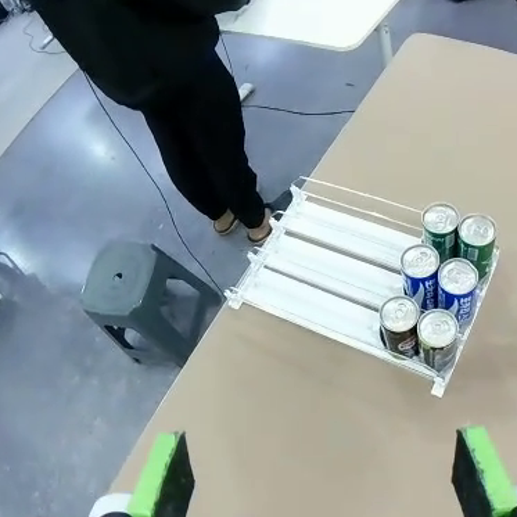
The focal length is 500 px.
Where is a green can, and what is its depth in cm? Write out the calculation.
Position in the image: (477, 232)
Edges: (458, 246), (494, 246)
Size in the image = 494 - 458 = 36 px
Real size ≈ 4.9 cm
Distance = focal length · real size / size in the image = 500 · 4.9 / 36 = 68.1 cm
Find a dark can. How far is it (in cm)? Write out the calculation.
Position in the image: (399, 313)
Edges: (381, 327), (416, 327)
Size in the image = 416 - 381 = 35 px
Real size ≈ 4.4 cm
Distance = focal length · real size / size in the image = 500 · 4.4 / 35 = 62.9 cm
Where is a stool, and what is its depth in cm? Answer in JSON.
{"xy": [122, 294], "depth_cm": 147.4}
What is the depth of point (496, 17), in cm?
239.4
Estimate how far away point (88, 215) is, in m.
2.283
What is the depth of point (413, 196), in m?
0.857
